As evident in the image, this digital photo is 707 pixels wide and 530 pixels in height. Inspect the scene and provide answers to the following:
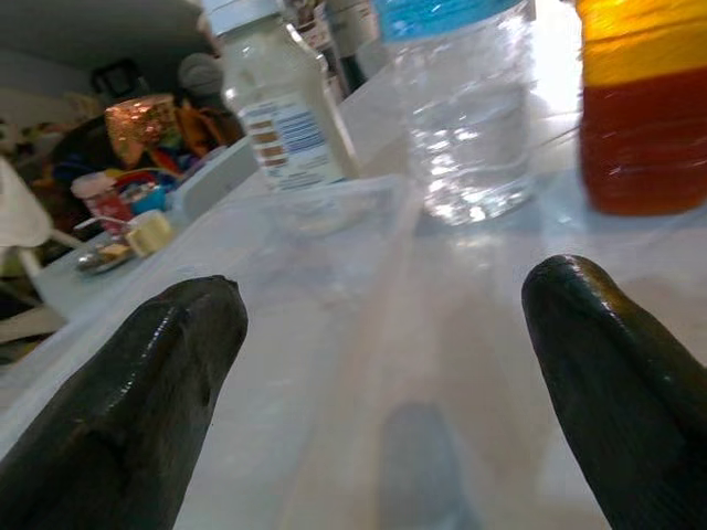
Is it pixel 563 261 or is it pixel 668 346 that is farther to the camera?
pixel 563 261

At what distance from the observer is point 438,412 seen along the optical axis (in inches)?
5.84

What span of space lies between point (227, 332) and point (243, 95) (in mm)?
178

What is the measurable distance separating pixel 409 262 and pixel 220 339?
0.147 m

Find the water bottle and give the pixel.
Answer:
(464, 112)

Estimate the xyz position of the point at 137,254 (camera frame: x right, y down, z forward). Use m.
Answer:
(-0.532, -0.019, 1.106)

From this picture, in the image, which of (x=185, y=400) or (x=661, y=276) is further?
(x=661, y=276)

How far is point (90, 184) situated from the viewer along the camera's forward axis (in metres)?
1.142

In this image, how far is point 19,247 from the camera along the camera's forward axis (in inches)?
48.81

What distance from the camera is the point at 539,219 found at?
0.221 m

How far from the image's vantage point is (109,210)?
46.38 inches

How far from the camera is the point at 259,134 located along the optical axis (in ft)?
0.798

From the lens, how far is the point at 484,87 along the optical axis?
19.4cm

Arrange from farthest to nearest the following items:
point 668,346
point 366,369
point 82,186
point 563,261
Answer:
1. point 82,186
2. point 366,369
3. point 563,261
4. point 668,346

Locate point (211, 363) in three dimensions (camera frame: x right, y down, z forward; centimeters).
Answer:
(-2.6, 1.9, 8.4)

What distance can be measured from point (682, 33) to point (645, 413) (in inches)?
5.96

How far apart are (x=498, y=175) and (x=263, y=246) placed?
151mm

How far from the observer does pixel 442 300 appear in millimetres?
194

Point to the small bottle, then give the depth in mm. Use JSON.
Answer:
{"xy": [276, 104], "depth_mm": 235}
